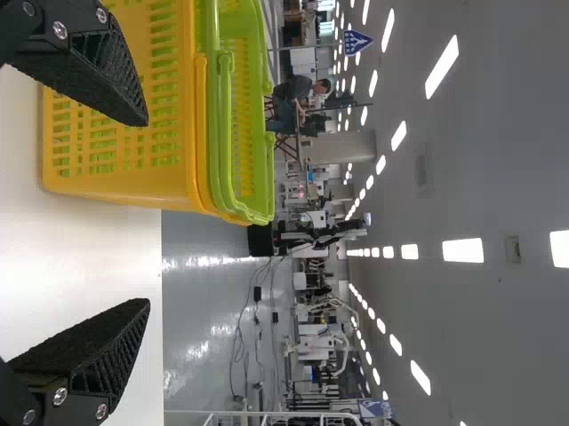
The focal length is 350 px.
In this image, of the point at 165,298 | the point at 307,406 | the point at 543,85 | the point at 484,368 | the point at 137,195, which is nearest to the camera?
the point at 137,195

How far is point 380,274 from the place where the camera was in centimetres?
808.2

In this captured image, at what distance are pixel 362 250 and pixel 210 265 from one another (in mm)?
5764

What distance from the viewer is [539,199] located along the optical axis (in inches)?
110.09

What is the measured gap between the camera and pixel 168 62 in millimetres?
331

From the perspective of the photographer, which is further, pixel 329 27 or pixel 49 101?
pixel 329 27

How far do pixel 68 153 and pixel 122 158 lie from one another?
6.5 cm

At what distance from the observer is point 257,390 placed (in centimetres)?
435.5

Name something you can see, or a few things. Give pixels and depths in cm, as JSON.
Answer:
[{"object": "basket", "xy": [133, 143], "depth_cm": 33.2}]

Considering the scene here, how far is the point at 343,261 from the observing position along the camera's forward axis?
8.263 meters

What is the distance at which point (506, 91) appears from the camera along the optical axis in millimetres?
3174

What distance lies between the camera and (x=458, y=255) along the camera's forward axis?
438.8 cm

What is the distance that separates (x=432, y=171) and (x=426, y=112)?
919mm

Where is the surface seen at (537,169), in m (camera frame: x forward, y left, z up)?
(2.790, -2.001, 0.339)

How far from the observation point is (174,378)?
219.6cm

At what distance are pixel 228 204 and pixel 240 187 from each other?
23.4cm

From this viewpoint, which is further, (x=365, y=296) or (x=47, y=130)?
(x=365, y=296)

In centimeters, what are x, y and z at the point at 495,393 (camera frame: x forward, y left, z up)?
(364.4, -217.5, -192.8)
